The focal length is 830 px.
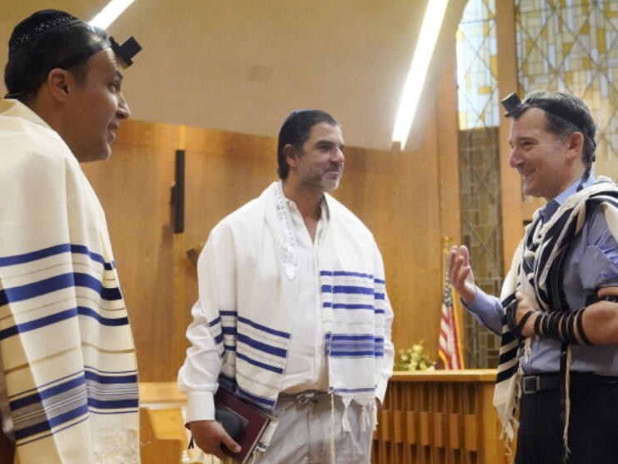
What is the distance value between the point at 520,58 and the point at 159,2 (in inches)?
158

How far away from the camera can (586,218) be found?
185cm

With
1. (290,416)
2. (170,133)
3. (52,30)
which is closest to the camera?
(52,30)

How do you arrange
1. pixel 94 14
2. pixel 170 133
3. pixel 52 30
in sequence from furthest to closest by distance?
pixel 170 133 > pixel 94 14 > pixel 52 30

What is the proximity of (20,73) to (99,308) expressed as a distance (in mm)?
400

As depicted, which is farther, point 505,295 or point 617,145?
point 617,145

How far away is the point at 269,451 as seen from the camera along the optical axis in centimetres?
204

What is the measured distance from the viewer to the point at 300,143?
2.31 m

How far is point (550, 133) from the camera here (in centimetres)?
200

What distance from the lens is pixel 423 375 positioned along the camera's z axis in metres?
3.44

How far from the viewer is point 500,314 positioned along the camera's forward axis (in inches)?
84.2

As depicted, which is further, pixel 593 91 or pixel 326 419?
pixel 593 91

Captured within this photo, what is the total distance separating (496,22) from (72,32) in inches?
315

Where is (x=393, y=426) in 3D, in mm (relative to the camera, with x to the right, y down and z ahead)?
(374, 860, 3633)

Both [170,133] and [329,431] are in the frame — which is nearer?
[329,431]

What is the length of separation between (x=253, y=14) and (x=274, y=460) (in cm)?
516

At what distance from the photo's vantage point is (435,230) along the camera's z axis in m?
8.45

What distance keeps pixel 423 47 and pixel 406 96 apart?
0.47 m

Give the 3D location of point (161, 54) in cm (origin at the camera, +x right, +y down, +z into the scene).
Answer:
(-117, -140, 671)

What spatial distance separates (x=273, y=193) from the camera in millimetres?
2330

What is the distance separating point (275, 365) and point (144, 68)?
5.11 meters

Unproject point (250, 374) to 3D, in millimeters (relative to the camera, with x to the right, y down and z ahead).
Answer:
(-146, 356, 2063)

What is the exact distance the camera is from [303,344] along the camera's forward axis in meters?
2.10
